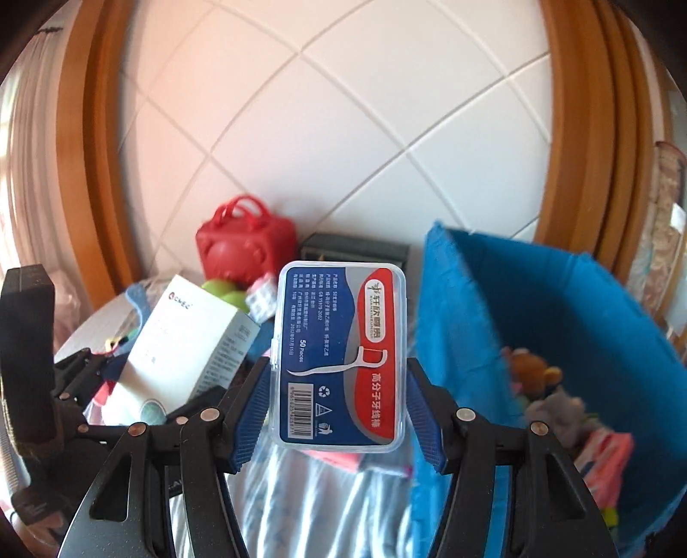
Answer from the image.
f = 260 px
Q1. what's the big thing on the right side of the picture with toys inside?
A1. a blue open-topped bin

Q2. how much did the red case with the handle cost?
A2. i can't tell what it cost from a photo.

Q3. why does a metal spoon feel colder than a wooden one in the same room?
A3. metal conducts heat away from your hand faster than wood does.

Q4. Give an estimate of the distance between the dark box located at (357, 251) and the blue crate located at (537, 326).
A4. 0.492 m or so.

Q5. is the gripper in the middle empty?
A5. no, it's holding something between its jaws.

